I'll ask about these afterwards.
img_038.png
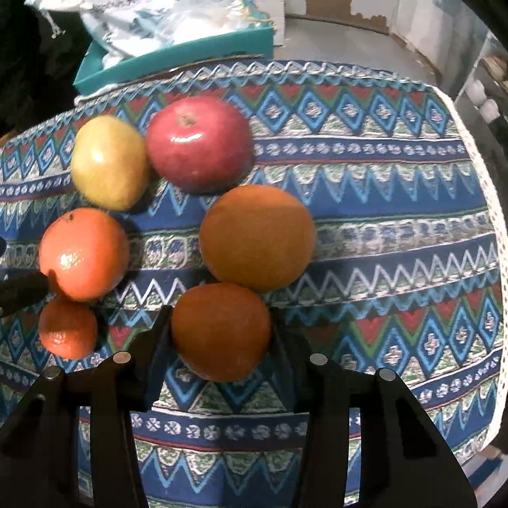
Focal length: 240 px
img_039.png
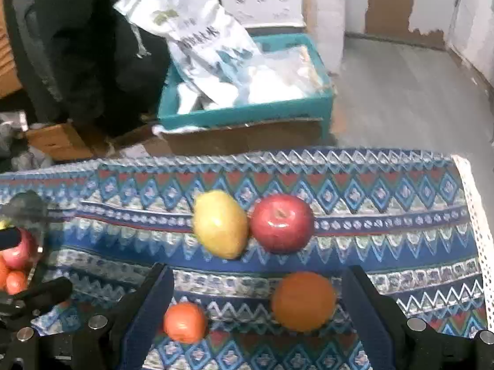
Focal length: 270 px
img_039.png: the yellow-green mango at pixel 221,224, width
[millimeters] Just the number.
65

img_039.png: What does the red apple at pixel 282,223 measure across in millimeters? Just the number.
71

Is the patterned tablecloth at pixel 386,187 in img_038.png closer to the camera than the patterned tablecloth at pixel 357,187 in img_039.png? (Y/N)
Y

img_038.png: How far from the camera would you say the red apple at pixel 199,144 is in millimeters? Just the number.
132

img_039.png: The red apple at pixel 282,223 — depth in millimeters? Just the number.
288

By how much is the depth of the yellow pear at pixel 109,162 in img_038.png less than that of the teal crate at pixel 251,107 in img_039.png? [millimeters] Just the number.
349

